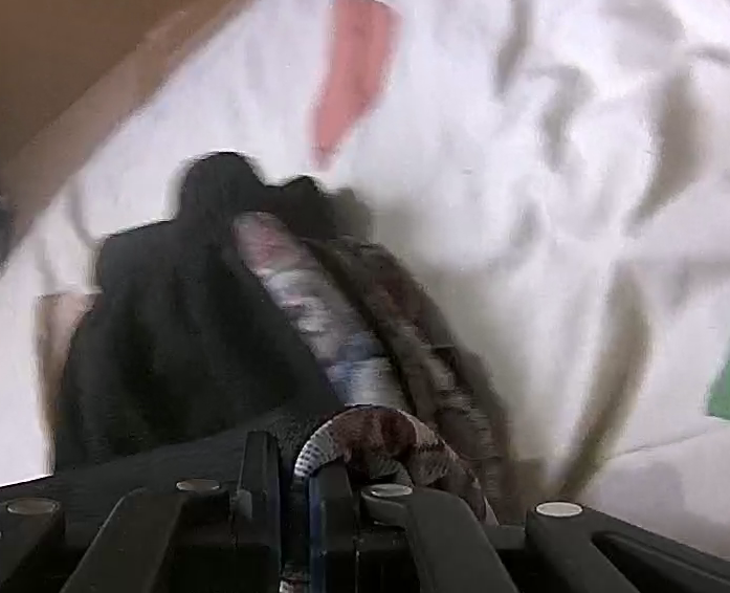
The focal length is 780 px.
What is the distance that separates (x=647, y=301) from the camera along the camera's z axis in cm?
20.6

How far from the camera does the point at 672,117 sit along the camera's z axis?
206 millimetres

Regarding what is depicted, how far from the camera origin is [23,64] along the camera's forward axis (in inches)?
23.62

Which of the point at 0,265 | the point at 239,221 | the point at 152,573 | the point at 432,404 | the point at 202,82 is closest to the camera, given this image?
the point at 152,573

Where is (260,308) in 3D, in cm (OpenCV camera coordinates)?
(-3.4, 0.4, 25.7)

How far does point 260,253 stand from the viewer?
259mm

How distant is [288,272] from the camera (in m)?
0.25

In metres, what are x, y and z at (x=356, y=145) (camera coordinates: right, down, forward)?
(-0.003, -0.062, 0.319)

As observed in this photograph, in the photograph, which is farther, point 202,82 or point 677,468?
point 202,82

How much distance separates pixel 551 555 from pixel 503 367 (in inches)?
6.35

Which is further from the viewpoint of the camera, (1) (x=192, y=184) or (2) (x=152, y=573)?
(1) (x=192, y=184)

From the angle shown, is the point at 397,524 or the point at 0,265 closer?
the point at 397,524

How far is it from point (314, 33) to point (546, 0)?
0.445 feet

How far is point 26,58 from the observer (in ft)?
1.94

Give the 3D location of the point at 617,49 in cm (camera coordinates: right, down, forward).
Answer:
(8.0, -7.6, 22.7)

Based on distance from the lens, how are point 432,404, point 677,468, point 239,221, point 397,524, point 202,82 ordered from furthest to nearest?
1. point 202,82
2. point 239,221
3. point 432,404
4. point 677,468
5. point 397,524

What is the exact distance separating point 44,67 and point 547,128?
1.658ft

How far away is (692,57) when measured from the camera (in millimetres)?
204

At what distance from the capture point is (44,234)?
544mm

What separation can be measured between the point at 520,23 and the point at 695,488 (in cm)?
16.6

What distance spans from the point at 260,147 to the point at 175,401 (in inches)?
5.37

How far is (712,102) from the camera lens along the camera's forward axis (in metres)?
0.20

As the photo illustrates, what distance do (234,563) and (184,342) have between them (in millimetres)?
207
